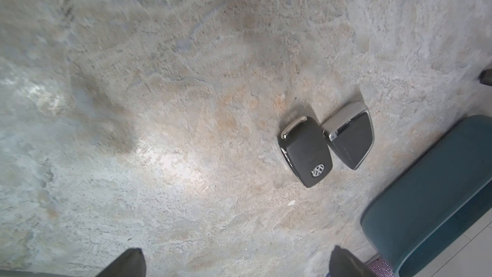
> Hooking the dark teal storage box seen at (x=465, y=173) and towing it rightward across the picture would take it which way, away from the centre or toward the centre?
Away from the centre
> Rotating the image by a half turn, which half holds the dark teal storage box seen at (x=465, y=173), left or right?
Left
